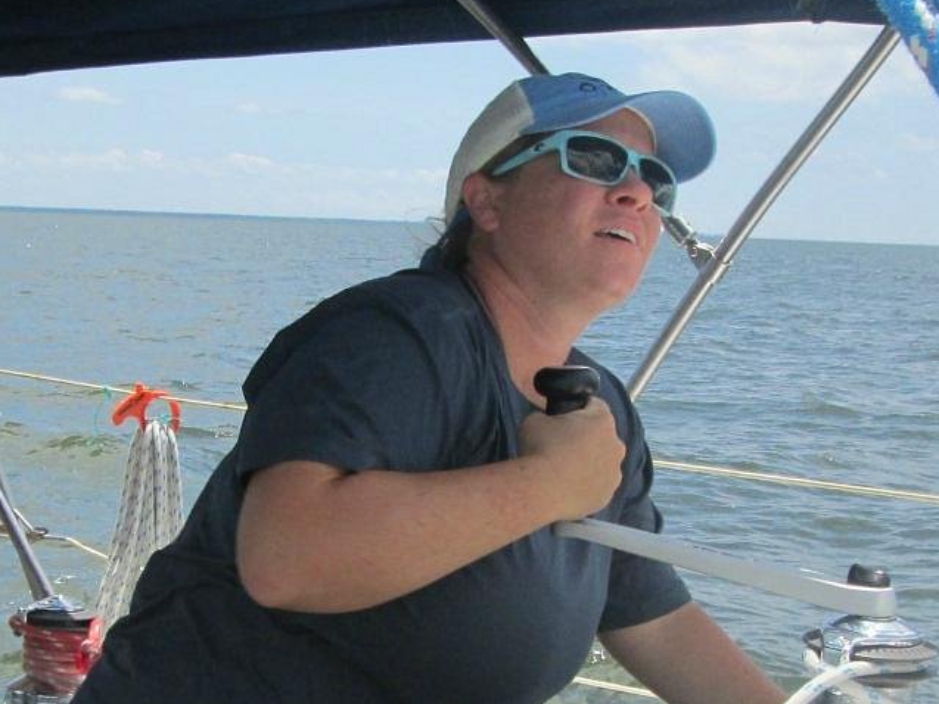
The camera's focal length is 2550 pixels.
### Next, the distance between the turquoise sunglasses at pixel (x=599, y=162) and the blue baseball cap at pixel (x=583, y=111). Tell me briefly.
That's roughly 0.06 m.

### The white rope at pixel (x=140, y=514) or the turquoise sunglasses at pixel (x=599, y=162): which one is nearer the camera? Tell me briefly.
Closer: the turquoise sunglasses

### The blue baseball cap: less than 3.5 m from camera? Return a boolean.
True

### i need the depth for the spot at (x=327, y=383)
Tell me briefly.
It's 2.28 m away.

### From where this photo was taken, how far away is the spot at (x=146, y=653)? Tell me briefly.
Around 2.39 m.

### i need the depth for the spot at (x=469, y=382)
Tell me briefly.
Estimated at 2.38 m.

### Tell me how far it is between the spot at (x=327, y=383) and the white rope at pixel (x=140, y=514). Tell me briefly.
Just about 2.24 m.

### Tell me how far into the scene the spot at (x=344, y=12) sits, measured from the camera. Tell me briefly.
Somewhere near 3.80 m.

